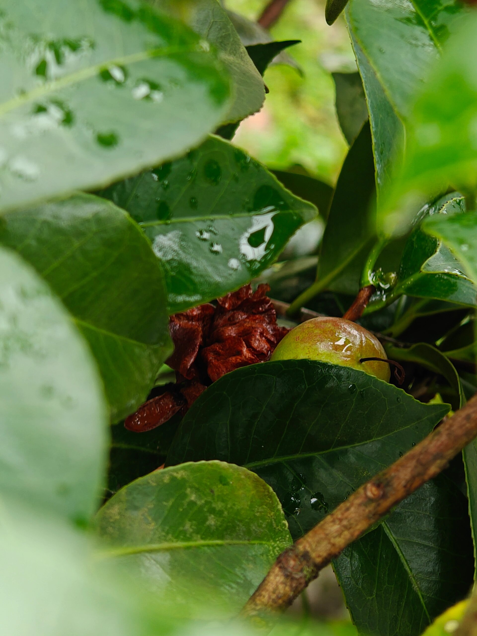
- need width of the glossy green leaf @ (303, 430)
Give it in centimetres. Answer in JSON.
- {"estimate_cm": 4.2}
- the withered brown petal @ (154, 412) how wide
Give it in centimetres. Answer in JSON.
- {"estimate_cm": 0.7}
